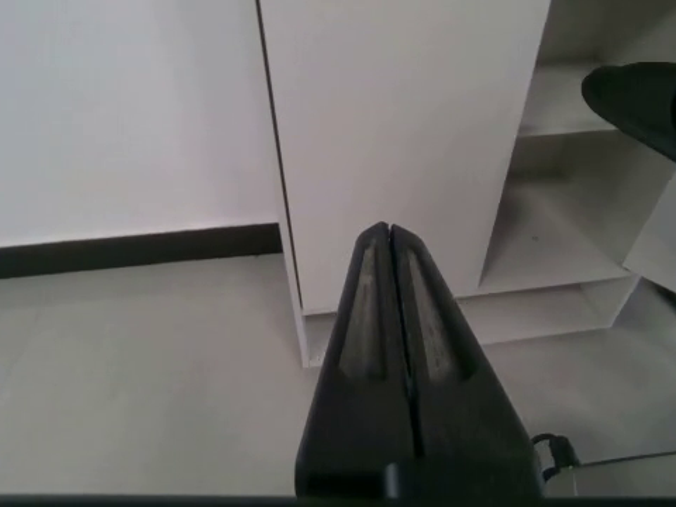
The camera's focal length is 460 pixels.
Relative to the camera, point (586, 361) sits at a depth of 53 centimetres.
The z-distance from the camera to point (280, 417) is 49 centimetres.
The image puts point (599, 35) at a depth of 51 centimetres.
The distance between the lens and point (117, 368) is 54 centimetres.
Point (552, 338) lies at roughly 56 centimetres from the camera.
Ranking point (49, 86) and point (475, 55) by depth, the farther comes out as point (49, 86).
